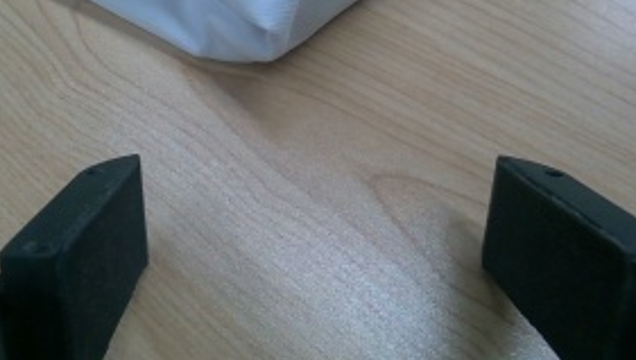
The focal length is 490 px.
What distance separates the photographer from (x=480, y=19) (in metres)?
0.144

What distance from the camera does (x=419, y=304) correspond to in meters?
0.103

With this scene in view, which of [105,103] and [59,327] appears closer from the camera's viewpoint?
[59,327]

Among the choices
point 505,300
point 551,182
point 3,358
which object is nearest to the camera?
point 3,358

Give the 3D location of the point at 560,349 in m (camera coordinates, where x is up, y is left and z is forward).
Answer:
(-0.025, -0.035, 0.077)

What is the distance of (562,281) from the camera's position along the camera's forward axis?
7.5cm

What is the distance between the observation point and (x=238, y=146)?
0.117 meters

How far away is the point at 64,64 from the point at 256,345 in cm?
8.9

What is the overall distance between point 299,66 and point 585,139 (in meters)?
0.073

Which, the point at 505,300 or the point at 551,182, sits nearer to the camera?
the point at 551,182

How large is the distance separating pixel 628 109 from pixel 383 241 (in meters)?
0.075

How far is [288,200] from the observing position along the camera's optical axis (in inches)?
4.37

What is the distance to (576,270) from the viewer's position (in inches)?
2.85

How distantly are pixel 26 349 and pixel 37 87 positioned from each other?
8.1 centimetres

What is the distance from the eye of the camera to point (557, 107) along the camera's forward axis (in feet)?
0.426

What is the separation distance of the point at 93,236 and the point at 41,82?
74 millimetres

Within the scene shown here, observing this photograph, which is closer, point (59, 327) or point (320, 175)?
point (59, 327)

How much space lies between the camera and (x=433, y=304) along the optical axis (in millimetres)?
103

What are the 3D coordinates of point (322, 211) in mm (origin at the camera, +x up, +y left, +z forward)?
(-7, -1, 110)

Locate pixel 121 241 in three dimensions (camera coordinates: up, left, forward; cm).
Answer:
(-1.0, 3.2, 7.8)

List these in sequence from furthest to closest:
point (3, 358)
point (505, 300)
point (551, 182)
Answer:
point (505, 300)
point (551, 182)
point (3, 358)

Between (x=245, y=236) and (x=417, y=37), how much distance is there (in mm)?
75

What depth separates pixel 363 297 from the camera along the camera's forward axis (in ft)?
0.335
